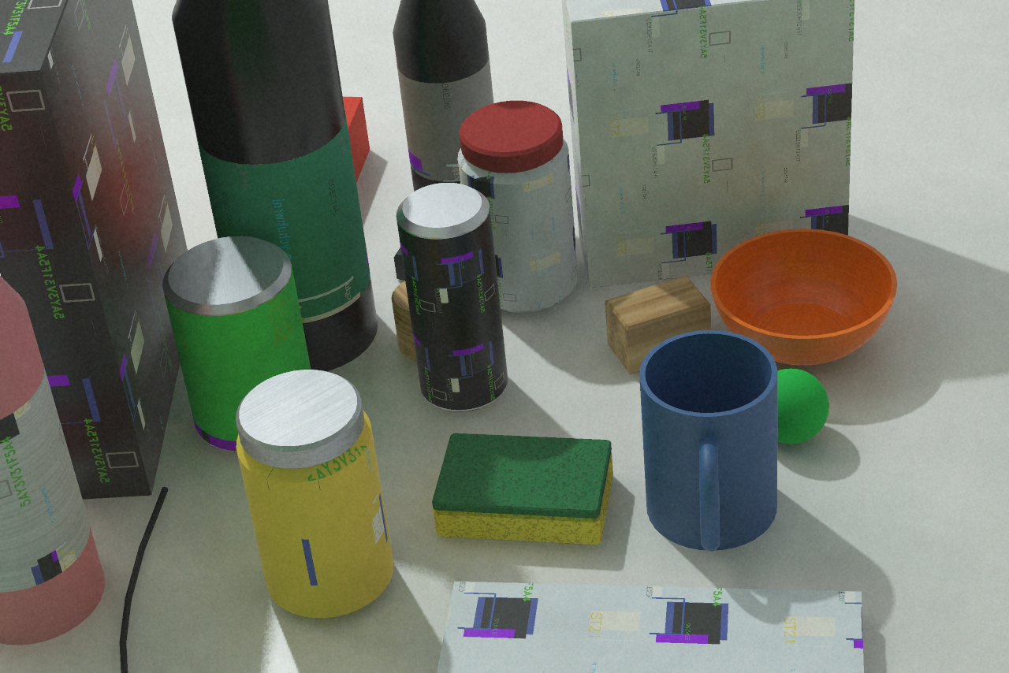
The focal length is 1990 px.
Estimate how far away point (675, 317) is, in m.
1.184
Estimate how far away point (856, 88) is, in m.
1.435
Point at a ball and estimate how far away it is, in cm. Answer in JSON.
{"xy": [799, 406], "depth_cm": 110.9}
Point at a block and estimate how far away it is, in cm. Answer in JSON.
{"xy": [653, 318], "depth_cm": 118.0}
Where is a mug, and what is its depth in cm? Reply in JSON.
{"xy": [709, 453], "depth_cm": 101.2}
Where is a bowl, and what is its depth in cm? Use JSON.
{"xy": [804, 293], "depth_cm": 123.3}
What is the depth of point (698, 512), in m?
1.059
